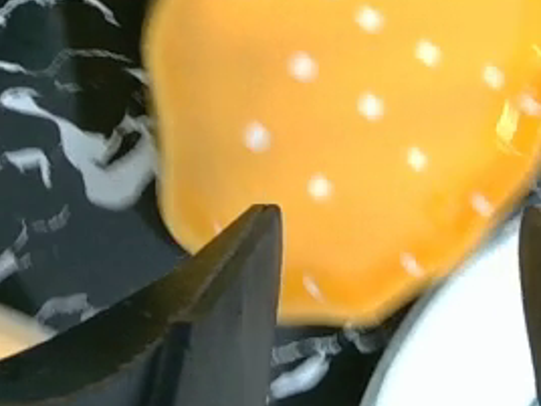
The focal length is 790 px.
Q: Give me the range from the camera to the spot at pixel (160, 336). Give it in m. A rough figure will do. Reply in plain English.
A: The spot at pixel (160, 336) appears at a camera distance of 0.09 m.
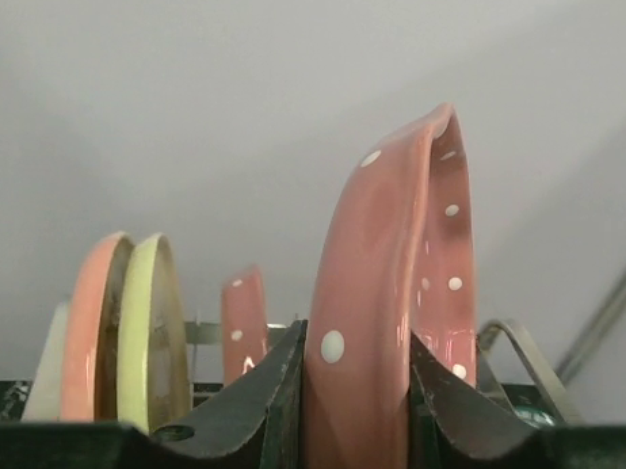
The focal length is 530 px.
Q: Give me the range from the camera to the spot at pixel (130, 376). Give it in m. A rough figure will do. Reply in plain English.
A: The spot at pixel (130, 376) appears at a camera distance of 0.25 m.
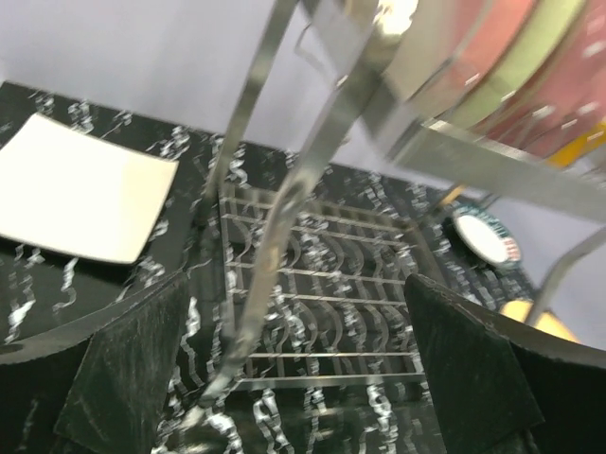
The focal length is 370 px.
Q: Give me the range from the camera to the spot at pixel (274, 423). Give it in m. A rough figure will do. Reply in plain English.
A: The spot at pixel (274, 423) appears at a camera distance of 0.42 m.
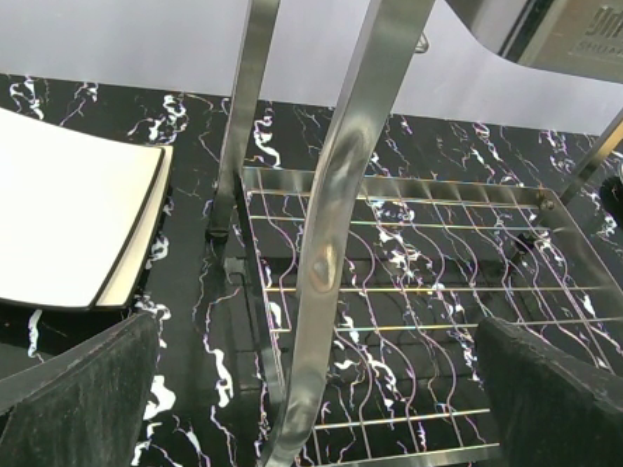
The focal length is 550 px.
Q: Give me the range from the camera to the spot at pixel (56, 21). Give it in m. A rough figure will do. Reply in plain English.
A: The spot at pixel (56, 21) appears at a camera distance of 0.61 m.
